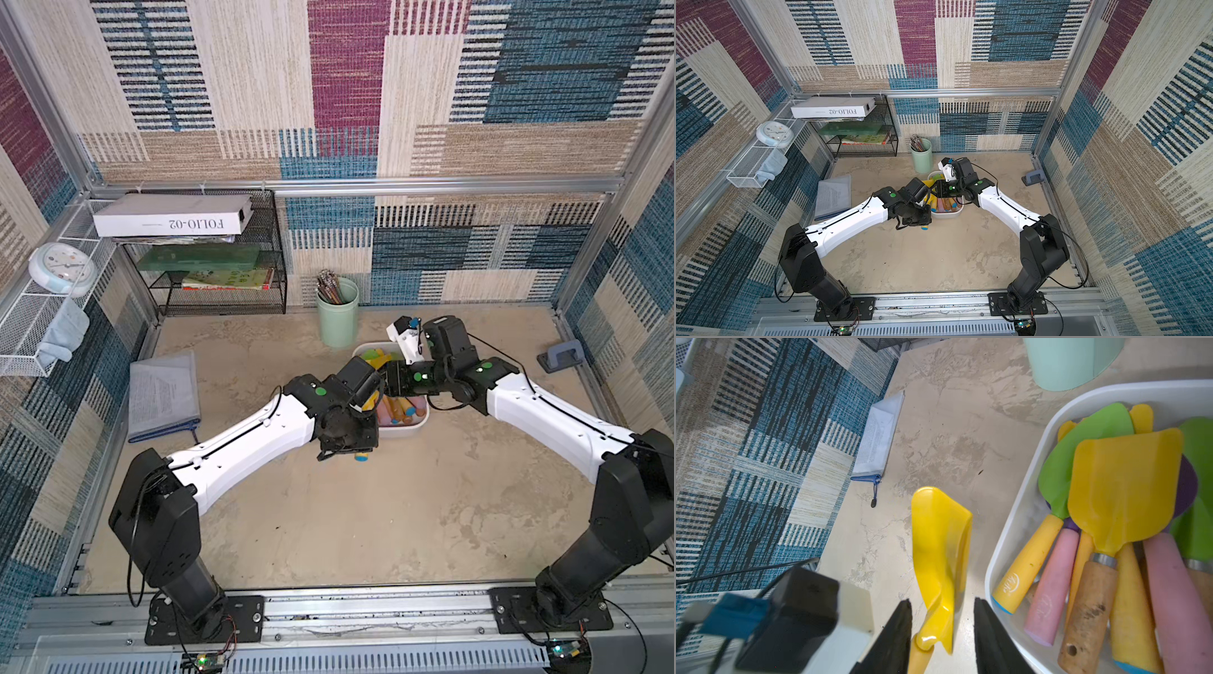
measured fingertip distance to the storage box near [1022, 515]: 15.7 cm
